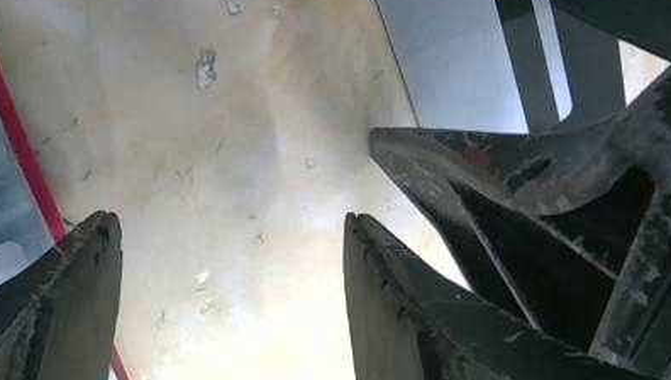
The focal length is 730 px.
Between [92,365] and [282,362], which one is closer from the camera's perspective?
[92,365]

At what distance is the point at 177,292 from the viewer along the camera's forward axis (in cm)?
17.5

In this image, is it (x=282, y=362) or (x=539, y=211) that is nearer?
(x=539, y=211)

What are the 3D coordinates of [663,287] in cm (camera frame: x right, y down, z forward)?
(3.9, 1.2, 9.5)

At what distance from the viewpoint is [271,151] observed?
7.00 inches

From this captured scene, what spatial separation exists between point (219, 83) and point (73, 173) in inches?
1.50

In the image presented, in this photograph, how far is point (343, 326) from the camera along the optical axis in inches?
8.30

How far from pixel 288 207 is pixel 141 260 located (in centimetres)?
4.0

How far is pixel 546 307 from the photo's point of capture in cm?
15.0

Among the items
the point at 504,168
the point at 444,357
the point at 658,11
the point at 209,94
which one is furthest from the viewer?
the point at 658,11

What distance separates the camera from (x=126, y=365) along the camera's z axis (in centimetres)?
17.3

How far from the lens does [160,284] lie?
0.171 m

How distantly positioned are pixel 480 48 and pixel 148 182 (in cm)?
10.1

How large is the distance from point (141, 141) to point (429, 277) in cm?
7.3

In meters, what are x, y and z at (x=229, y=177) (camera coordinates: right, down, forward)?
(-0.026, -0.003, 0.173)

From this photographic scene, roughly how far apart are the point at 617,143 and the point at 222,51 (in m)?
0.097

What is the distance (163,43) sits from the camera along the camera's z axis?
152 mm

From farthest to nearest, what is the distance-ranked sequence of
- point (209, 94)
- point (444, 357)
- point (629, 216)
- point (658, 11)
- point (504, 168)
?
1. point (658, 11)
2. point (209, 94)
3. point (504, 168)
4. point (629, 216)
5. point (444, 357)

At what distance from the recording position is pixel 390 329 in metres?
0.109

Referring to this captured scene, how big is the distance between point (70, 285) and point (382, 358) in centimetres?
4.8

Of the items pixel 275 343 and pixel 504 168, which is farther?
pixel 275 343

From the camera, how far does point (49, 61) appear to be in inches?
5.48

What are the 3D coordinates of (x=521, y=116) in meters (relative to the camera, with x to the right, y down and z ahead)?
(0.054, -0.022, 0.226)
